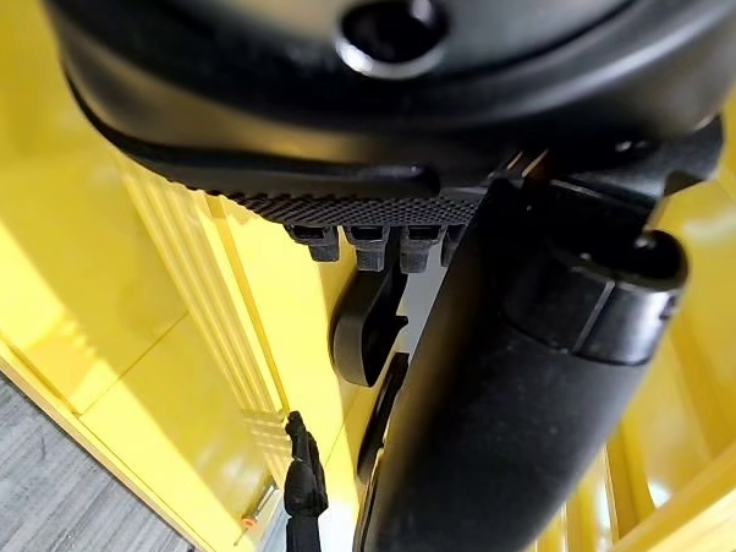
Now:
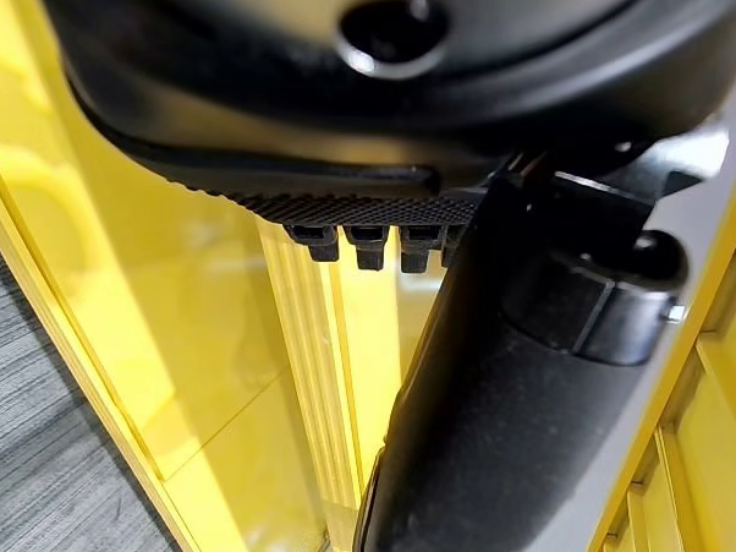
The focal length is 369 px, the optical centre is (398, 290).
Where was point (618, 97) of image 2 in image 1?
on the gripper
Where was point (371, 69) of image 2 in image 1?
moved
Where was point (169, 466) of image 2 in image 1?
[82, 400]
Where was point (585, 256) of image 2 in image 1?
on the gripper
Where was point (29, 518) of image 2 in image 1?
out of view
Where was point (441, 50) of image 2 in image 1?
on the gripper
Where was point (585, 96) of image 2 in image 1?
on the gripper
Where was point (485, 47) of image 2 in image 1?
on the gripper
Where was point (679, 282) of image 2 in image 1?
on the gripper
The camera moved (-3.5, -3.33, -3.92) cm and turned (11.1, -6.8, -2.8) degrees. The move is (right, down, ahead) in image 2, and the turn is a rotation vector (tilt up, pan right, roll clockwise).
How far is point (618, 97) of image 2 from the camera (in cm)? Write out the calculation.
Match in image 1: it moves with the camera, so can't triangulate
Estimated depth: about 4.7 cm
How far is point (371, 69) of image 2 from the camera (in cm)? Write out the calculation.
Match in image 1: it moved, so can't triangulate
Estimated depth: about 4.8 cm
